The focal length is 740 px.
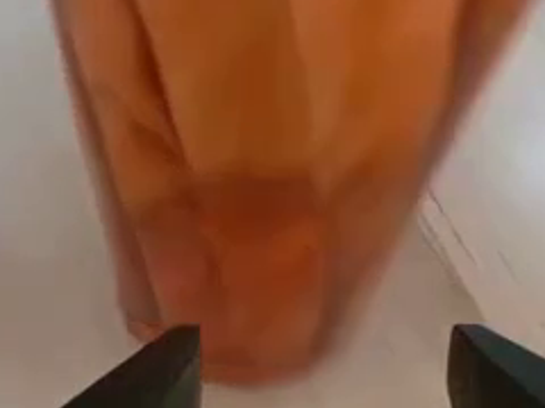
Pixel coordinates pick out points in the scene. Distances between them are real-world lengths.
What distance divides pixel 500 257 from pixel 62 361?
0.386ft

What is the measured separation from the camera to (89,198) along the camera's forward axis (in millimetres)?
198

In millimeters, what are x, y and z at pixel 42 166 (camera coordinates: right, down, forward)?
(-64, -10, 203)

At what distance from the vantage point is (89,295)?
17.6cm

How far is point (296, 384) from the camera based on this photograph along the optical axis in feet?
0.548

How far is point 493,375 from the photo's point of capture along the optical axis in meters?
0.090

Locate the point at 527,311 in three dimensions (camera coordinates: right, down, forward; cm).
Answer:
(6.6, 2.8, 19.0)

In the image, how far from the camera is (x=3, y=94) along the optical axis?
8.74 inches

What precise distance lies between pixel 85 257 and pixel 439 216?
3.85 inches

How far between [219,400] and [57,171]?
0.269 feet

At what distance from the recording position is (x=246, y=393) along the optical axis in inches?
6.44

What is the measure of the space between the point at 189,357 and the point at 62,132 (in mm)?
136

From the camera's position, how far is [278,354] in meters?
0.157

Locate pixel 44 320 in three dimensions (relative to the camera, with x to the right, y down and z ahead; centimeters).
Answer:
(-5.3, 2.7, 17.0)

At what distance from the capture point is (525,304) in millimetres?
192

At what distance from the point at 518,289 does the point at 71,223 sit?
11.9 centimetres

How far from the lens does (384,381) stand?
0.170 metres

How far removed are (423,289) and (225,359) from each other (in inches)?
2.39
